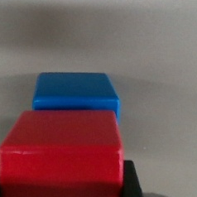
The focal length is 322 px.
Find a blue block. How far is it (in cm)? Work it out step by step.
Location: (74, 92)
Edge pixels: (35, 87), (118, 98)
Span in pixels = sqrt((118 - 35)^2 + (98 - 87)^2) = 84 px
Physical span ≈ 5.1 cm
Distance from the camera = focal length * physical span / span in pixels = 322 * 5.1 / 84 = 19.5 cm
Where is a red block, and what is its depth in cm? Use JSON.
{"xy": [61, 179], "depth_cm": 13.0}
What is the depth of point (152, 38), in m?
0.223
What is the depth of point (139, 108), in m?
0.235
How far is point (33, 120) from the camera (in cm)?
15.9
